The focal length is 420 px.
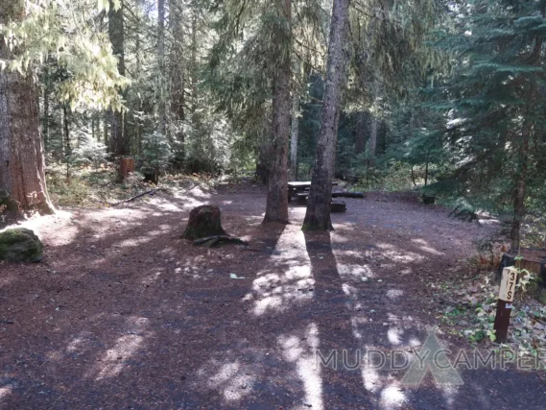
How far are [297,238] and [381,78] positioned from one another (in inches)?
195

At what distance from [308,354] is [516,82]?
5.01 m

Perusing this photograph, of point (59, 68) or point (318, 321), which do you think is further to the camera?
point (59, 68)

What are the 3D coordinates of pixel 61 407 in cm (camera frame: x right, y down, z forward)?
(-163, 156, 325)

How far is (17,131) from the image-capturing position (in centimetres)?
888

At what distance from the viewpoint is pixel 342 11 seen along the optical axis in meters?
9.22

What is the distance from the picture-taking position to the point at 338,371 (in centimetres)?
400

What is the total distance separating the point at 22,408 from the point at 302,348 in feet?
8.32

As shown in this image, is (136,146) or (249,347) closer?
(249,347)

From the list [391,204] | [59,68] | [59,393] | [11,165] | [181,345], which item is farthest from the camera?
[391,204]

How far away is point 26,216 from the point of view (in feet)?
29.1

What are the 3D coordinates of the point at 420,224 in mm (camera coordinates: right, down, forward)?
(4457, 579, 12843)

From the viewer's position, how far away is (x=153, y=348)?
4355mm

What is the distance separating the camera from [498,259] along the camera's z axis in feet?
22.7

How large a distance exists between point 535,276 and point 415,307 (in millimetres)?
1560

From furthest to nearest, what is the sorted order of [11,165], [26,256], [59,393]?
[11,165] > [26,256] > [59,393]

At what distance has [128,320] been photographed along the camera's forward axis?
504 centimetres

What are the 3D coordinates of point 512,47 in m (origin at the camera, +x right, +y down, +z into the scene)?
(3.47, -2.28, 6.17)

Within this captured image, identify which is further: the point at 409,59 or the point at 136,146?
the point at 136,146

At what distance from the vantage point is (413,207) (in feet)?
55.6

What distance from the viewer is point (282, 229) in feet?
34.4

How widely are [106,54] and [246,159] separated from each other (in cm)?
1531

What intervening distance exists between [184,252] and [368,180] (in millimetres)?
16805
